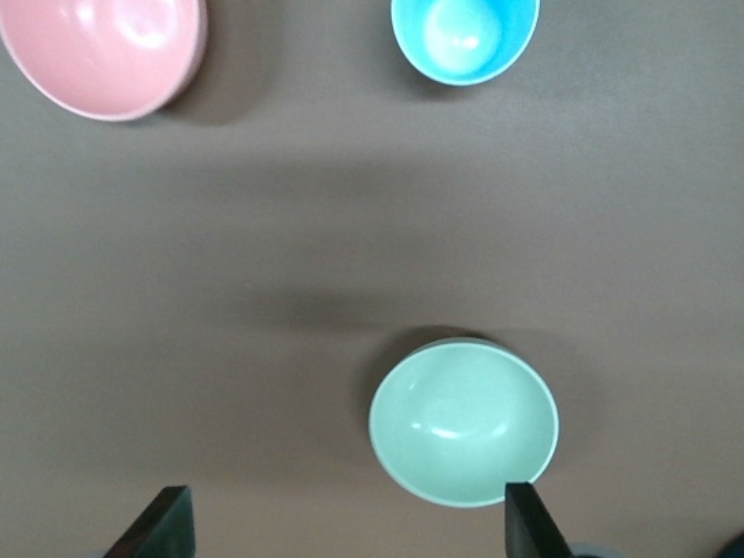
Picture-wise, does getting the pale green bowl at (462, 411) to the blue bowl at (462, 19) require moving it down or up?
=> up
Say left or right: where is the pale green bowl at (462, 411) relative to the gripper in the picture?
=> right
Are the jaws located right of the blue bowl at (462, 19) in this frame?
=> No
